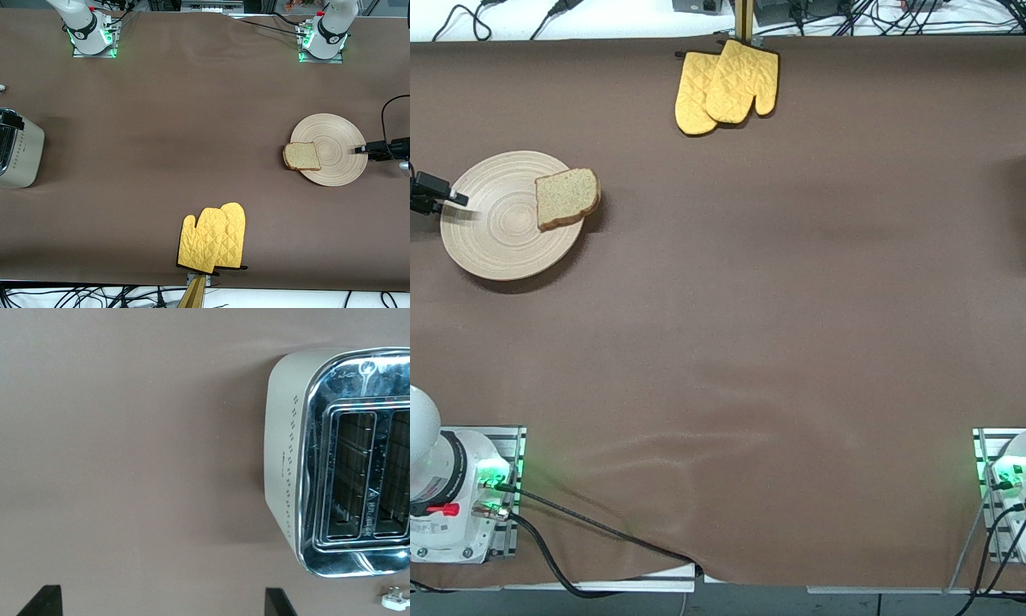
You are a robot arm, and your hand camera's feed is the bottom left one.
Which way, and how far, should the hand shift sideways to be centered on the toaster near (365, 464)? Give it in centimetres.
right: 19.3 cm
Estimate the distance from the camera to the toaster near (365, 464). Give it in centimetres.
35.1 cm
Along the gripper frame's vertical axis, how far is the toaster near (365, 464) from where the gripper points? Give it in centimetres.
up: 4.3 cm
